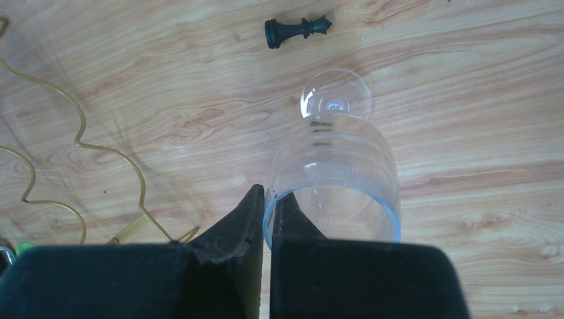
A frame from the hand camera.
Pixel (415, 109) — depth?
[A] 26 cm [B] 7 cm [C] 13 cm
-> A
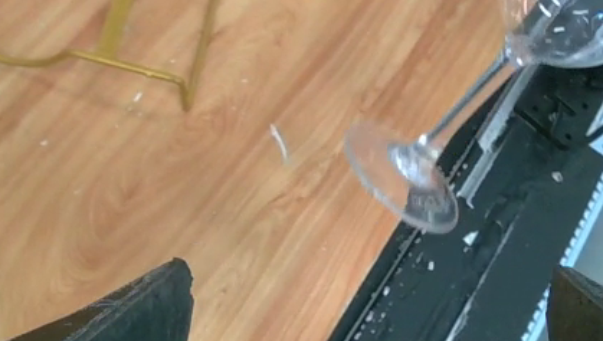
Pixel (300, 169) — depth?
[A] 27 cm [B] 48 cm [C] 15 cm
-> B
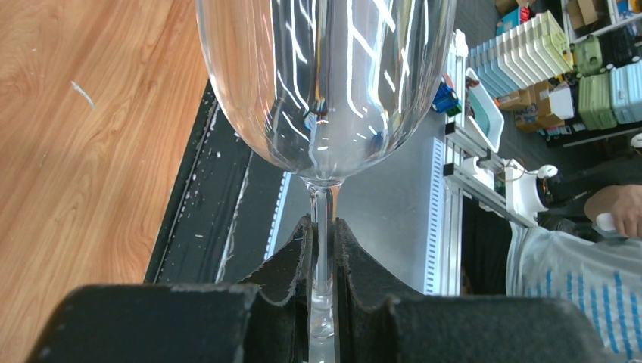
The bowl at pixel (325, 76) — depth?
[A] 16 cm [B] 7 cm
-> B
